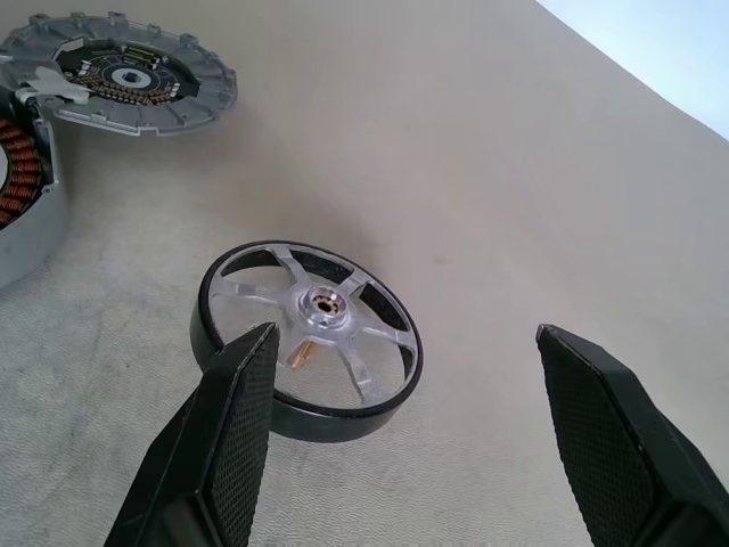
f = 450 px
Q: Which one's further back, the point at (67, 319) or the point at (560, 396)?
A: The point at (67, 319).
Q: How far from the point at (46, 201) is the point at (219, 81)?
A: 4.0 inches.
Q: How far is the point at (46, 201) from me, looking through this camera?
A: 5.8 inches.
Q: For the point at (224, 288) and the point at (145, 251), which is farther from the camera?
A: The point at (145, 251).
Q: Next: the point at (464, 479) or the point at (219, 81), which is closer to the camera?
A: The point at (464, 479).
